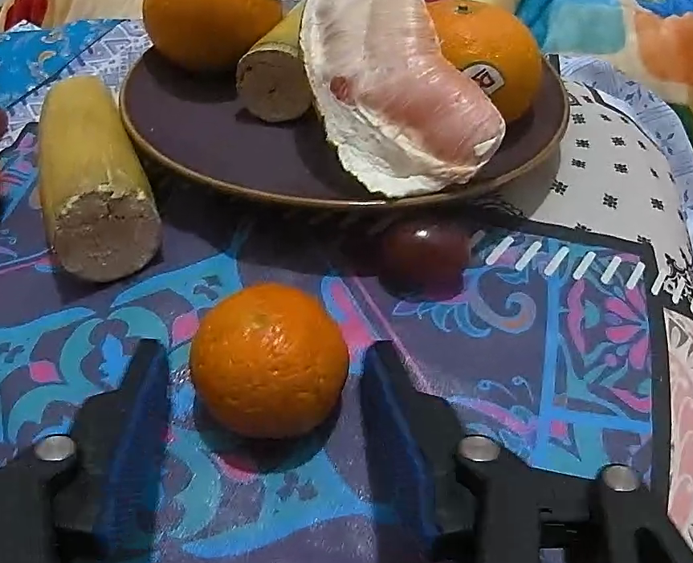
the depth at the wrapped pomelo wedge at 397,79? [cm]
About 14.5cm.
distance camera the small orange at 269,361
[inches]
About 4.0in.
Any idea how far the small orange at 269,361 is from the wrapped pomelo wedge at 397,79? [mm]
About 95mm.
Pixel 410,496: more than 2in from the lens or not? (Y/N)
Y.
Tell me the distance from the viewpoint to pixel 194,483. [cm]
About 10.9cm.
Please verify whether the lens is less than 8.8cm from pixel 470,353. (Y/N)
N.
